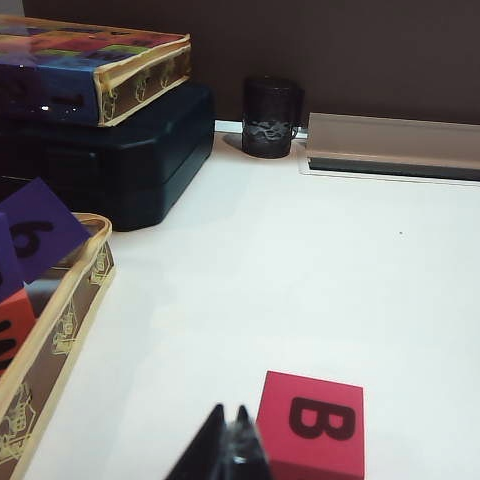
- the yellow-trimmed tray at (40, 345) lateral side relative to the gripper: left
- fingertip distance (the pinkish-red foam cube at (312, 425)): 128 mm
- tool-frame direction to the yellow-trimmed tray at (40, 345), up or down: down
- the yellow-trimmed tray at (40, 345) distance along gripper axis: 125 mm
